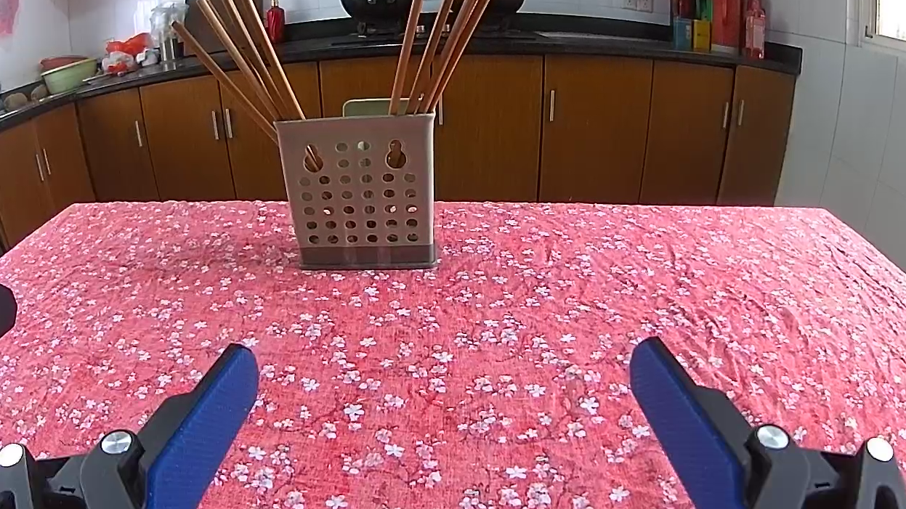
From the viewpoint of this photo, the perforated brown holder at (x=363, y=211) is 39 centimetres away.
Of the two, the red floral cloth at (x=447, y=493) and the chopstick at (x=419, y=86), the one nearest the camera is the red floral cloth.
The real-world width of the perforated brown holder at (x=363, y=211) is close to 13 centimetres.
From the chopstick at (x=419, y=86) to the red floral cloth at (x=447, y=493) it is 28 centimetres.
